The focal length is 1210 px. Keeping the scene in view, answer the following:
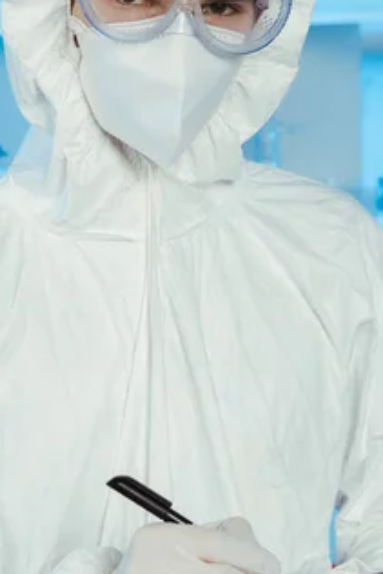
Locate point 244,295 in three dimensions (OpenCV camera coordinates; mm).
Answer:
(51, 8, 1187)

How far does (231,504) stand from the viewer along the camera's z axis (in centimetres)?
111

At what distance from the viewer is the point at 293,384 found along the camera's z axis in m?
1.15

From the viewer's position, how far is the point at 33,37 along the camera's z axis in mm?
1162

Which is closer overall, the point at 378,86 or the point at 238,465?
the point at 238,465

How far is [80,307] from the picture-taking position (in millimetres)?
1126

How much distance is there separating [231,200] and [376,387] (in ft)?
0.79

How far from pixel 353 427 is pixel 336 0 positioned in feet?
5.41

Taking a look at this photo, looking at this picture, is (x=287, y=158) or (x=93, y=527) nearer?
(x=93, y=527)

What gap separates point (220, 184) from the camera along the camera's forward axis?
1.25 meters

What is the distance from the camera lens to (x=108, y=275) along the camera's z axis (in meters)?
1.15

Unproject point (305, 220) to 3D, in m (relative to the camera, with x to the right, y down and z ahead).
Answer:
(0.12, -0.07, 1.25)

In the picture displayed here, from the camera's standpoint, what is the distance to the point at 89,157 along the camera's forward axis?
3.76ft

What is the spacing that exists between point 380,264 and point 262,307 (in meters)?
0.14

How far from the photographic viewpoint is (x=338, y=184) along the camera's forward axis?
2.40 m

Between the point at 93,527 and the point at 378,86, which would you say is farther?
the point at 378,86

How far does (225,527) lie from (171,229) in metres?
0.33

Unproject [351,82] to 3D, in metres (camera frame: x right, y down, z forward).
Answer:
(0.31, -0.39, 2.33)

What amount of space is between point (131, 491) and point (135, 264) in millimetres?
271

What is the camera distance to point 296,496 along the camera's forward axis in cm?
113

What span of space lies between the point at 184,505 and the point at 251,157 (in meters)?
1.46
